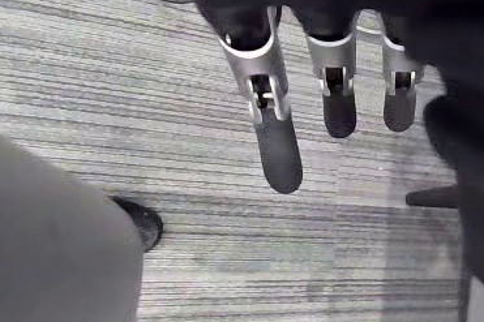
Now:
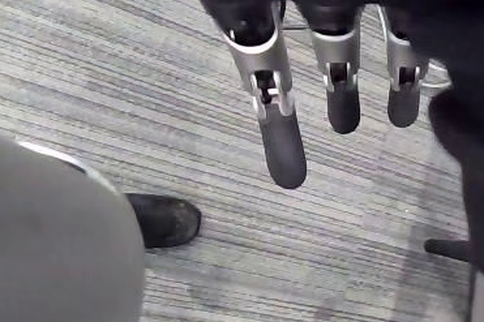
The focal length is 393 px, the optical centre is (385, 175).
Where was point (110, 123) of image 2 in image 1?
[48, 134]
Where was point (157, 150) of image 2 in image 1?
[104, 153]
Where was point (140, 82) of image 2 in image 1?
[69, 86]
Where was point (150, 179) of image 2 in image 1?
[105, 184]
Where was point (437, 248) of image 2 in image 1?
[419, 200]
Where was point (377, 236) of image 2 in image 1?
[356, 199]
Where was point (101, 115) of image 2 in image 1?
[36, 128]
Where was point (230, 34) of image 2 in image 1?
on the gripper
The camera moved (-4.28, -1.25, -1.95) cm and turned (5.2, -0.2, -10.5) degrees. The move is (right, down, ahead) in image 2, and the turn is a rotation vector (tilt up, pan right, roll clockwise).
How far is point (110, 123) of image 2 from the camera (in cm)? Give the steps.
In image 1: (48, 134)
Lens distortion: small
Without the rotation = (48, 134) rotated by (-5.2, 0.2, 10.5) degrees = (64, 110)
Disparity in x = 64 - 110 = -46 px
Pixels from centre = 64 - 385 = -321 px
Depth = (focal length × move right - pixels from centre × move ahead) / disparity = (393 × (-4.28) - (-321) × (-1.95)) / (-46) = (-1682.04 - 625.95) / (-46) = -2307.99 / (-46) = 50.2 cm
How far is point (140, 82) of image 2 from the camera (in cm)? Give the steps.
In image 1: (69, 86)
Lens distortion: small
Without the rotation = (69, 86) rotated by (-5.2, 0.2, 10.5) degrees = (96, 69)
Disparity in x = 96 - 140 = -44 px
Pixels from centre = 96 - 385 = -289 px
Depth = (focal length × move right - pixels from centre × move ahead) / disparity = (393 × (-4.28) - (-289) × (-1.95)) / (-44) = (-1682.04 - 563.55) / (-44) = -2245.59 / (-44) = 51.0 cm
